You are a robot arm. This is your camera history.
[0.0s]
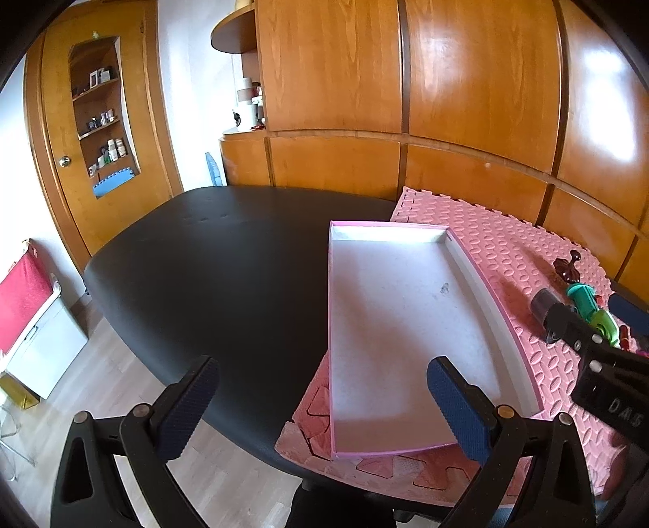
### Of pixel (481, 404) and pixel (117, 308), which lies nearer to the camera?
pixel (481, 404)

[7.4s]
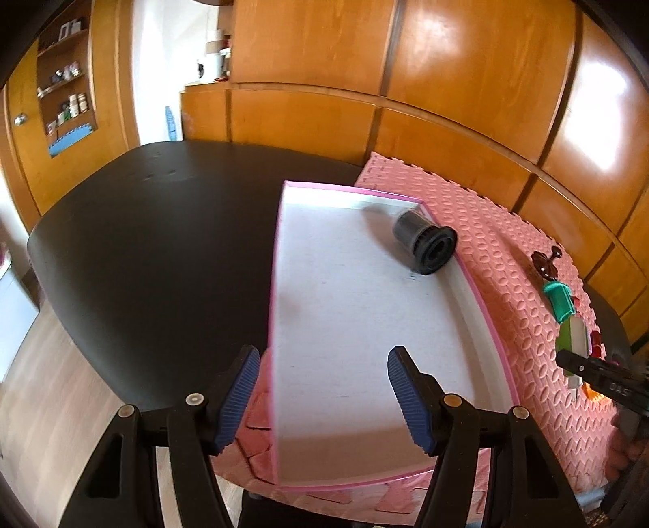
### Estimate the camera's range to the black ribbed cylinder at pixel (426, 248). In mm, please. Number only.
229

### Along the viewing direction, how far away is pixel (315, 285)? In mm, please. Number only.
221

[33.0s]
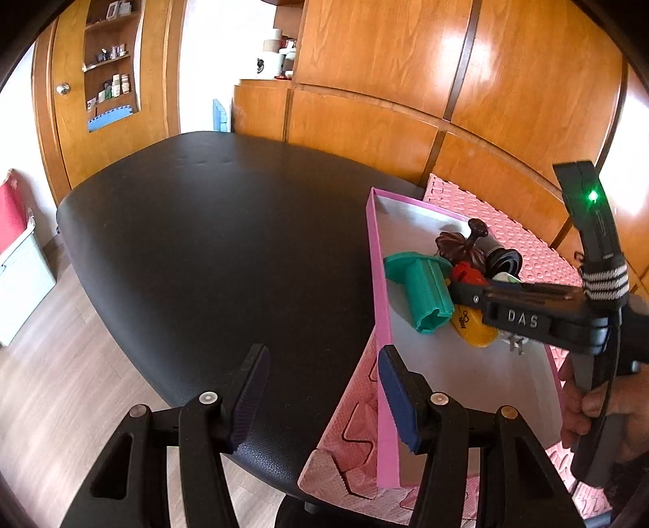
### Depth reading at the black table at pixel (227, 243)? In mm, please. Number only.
278

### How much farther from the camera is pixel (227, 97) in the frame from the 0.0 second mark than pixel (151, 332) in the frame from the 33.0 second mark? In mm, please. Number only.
830

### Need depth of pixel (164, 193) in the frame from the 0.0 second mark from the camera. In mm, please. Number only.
1515

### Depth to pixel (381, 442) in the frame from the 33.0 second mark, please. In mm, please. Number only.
118

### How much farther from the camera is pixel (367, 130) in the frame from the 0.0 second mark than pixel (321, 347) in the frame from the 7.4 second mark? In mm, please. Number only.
327

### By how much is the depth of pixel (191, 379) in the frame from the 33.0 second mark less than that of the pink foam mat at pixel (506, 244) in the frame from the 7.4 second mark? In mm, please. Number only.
179

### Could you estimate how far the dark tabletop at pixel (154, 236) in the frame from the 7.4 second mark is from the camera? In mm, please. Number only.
295

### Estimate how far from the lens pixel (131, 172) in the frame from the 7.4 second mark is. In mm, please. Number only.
438

